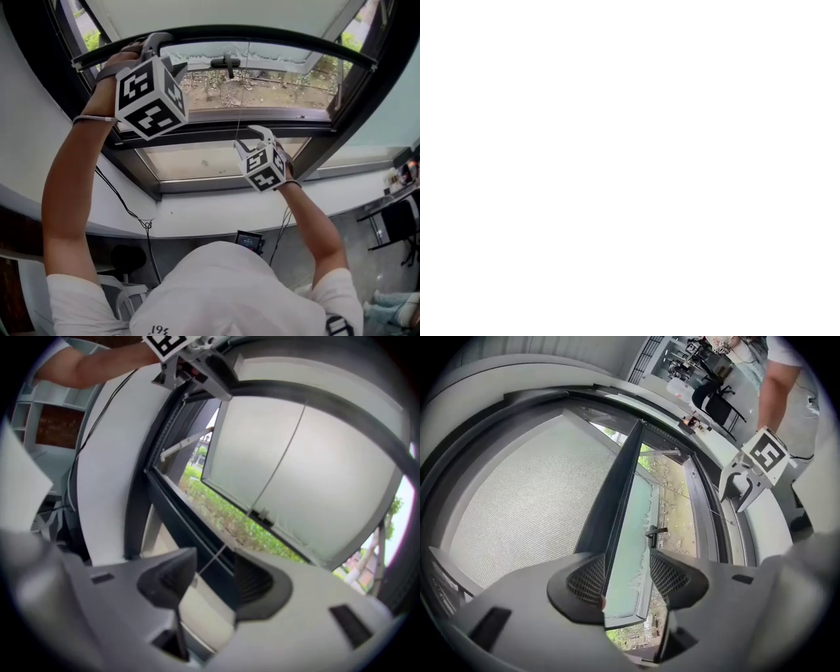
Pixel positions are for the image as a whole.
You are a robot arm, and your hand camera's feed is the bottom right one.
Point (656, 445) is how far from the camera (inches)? It's 19.8in away.
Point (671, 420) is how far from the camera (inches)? It's 59.0in away.
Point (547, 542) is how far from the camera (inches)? It's 8.9in away.
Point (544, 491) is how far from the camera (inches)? It's 10.3in away.
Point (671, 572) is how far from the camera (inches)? It's 3.1in away.
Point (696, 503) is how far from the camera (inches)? It's 14.9in away.
